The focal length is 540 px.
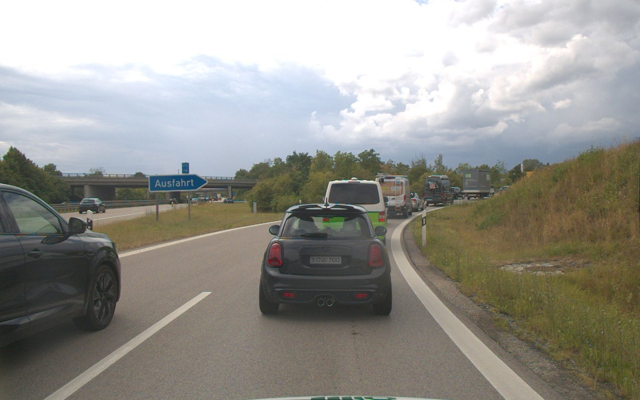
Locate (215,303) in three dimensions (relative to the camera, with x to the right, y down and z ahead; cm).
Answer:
(-161, 149, 786)

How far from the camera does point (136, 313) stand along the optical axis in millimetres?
7095

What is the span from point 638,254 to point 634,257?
7.2 inches

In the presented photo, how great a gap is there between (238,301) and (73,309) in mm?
2626

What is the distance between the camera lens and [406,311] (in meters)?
7.12

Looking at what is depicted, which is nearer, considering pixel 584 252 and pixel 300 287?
pixel 300 287

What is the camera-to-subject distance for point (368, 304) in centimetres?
736

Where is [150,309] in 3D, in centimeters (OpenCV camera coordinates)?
(-240, 147, 737)

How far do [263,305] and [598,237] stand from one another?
381 inches

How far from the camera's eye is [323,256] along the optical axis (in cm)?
669

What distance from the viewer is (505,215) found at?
78.1 feet

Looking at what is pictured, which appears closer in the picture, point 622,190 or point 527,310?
point 527,310

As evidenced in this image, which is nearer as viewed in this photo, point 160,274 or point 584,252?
point 160,274

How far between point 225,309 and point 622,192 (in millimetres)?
12356

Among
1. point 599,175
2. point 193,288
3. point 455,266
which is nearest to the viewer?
point 193,288

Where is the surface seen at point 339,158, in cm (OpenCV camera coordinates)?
(204, -516, 7709)

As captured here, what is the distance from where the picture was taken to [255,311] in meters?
7.07

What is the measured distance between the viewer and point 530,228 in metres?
18.4

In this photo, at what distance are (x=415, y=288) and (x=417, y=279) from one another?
3.02ft

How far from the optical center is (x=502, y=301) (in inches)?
314

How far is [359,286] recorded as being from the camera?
661cm

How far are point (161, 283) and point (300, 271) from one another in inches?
148

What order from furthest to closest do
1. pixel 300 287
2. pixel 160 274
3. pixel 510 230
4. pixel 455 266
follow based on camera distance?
pixel 510 230 → pixel 455 266 → pixel 160 274 → pixel 300 287
